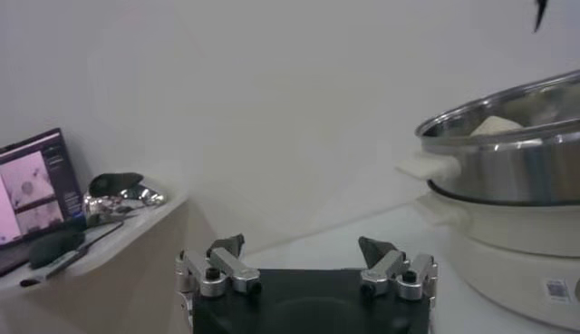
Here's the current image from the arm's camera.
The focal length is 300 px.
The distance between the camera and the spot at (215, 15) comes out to 26.1 in.
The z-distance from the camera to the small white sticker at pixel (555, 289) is 11.1 in.
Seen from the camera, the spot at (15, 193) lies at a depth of 29.1 in.
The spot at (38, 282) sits 15.4 in from the camera.
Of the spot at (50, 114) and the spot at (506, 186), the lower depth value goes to the spot at (506, 186).
